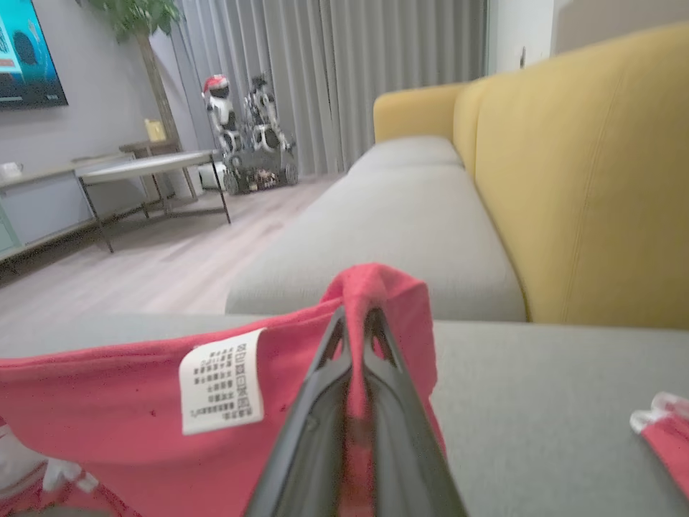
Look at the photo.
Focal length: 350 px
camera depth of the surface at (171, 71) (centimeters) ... 365
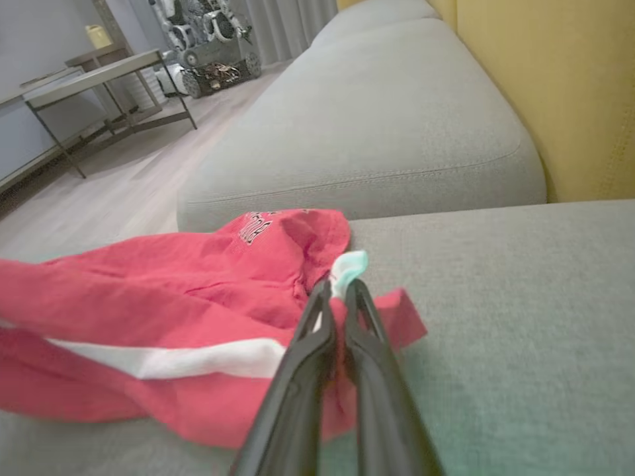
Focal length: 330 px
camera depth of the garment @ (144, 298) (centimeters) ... 18
